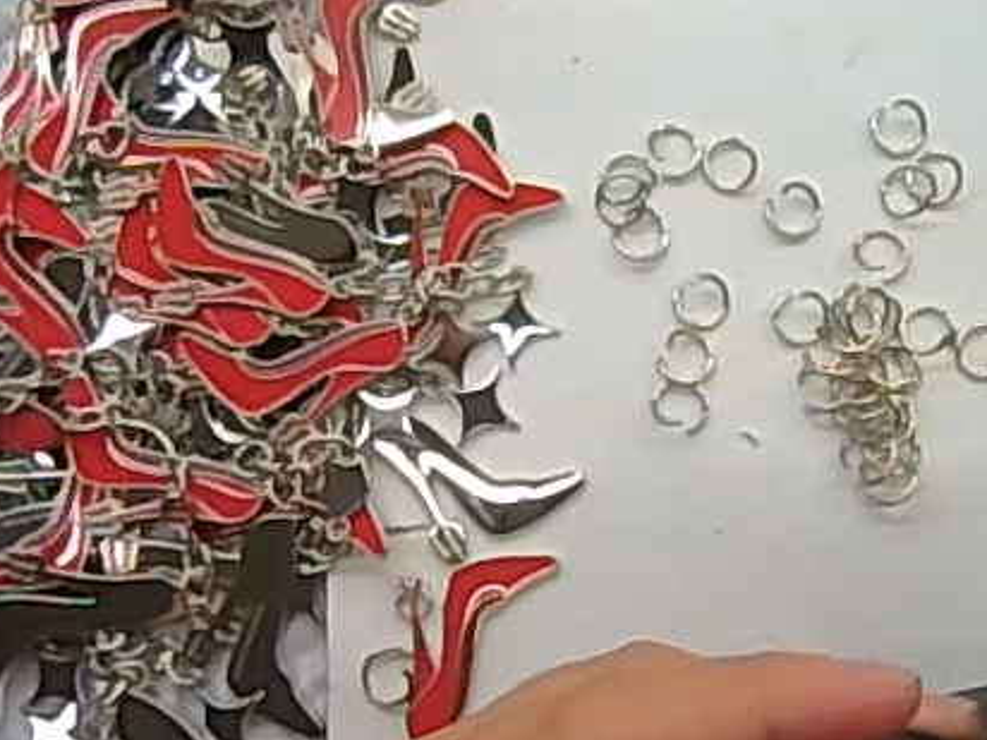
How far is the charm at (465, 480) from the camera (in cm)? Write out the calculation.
Edge pixels: (365, 398), (572, 498)
Physical span ~ 5.0 cm
Apparent span = sqrt((572 - 365)**2 + (498 - 398)**2) = 230 px
Focal length ~ 1340 px
Distance from the camera = focal length * physical span / apparent span = 1340 * 5.0 / 230 = 29.1 cm
